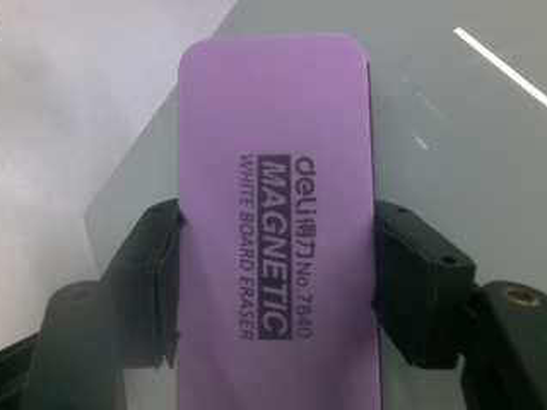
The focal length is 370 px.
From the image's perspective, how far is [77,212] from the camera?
223mm

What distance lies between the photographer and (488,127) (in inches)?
4.59

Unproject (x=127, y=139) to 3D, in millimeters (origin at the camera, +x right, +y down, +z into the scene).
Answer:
(-112, -50, 275)

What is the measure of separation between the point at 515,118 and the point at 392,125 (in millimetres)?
35

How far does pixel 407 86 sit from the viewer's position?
131mm

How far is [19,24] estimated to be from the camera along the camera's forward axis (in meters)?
0.30

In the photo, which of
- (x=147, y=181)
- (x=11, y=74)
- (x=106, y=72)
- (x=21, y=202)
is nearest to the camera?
(x=147, y=181)

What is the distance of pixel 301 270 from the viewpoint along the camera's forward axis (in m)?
0.09

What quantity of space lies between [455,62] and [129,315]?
121 mm

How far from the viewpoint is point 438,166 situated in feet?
0.40

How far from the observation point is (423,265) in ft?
0.24

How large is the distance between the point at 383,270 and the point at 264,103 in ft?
0.16

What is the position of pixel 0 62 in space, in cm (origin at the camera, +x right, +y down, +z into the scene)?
(-20.9, -11.0, 26.6)

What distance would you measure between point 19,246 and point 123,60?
0.661 feet

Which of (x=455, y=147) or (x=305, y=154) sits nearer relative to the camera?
(x=305, y=154)

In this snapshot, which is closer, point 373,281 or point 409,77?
point 373,281

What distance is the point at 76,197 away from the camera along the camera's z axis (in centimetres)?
22.9
